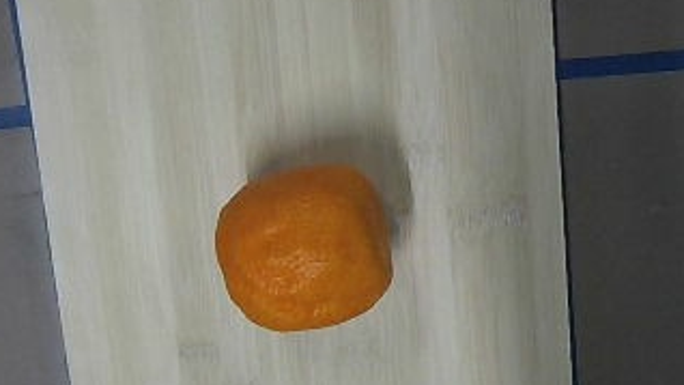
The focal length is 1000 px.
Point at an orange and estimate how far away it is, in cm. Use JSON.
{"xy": [302, 237], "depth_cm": 41.2}
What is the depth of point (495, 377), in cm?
49.7
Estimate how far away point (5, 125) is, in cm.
46.9
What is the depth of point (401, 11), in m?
0.464
